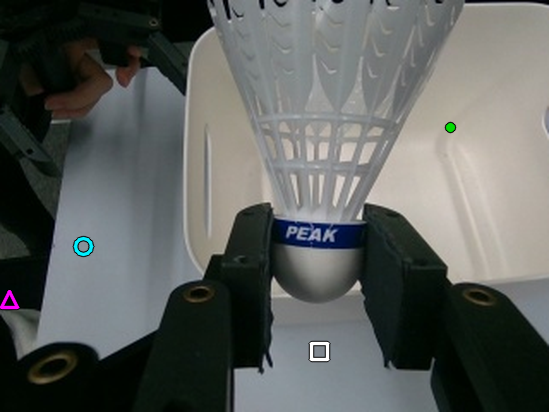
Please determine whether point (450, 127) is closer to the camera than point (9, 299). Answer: Yes
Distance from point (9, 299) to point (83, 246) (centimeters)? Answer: Approximately 23.7cm
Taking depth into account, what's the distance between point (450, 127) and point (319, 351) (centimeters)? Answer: Approximately 23.8cm
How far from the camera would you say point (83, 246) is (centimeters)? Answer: Approximately 33.3cm
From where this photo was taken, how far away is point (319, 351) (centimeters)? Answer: Approximately 29.6cm
